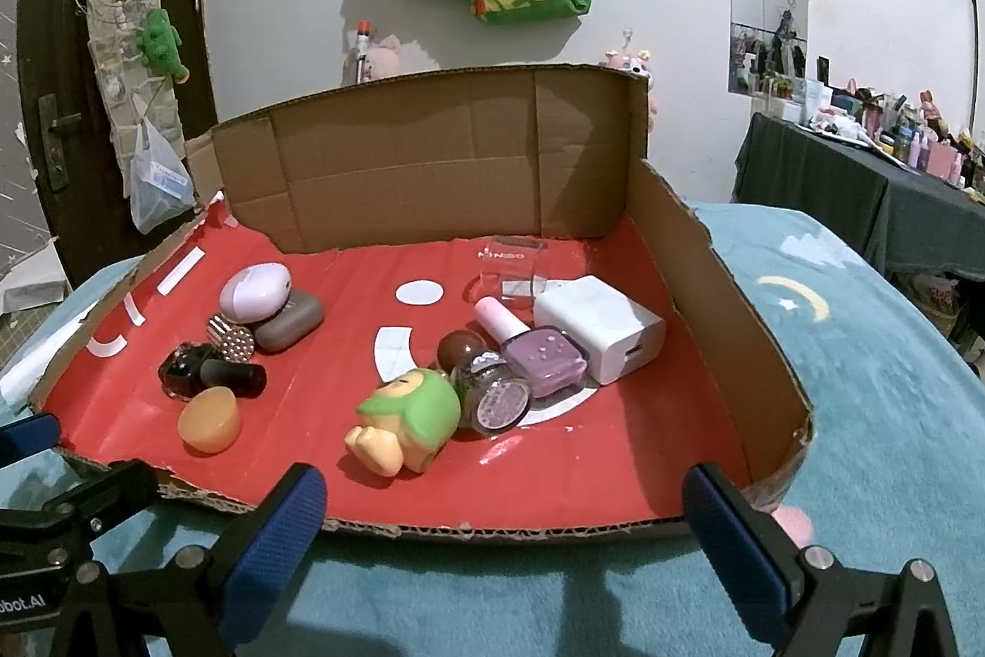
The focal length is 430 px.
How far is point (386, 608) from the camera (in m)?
0.13
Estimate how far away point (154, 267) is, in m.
0.24
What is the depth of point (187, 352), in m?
0.21
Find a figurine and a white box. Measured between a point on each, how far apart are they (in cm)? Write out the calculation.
Figurine: pixel (409, 417), depth: about 15.4 cm
White box: pixel (620, 334), depth: about 19.8 cm
Difference in the image plane: about 9.5 cm
Depth difference = 19.8 - 15.4 = 4.4 cm
Total distance = sqrt(difference in the image plane^2 + depth difference^2) = sqrt(9.5^2 + 4.4^2) = 10.5 cm
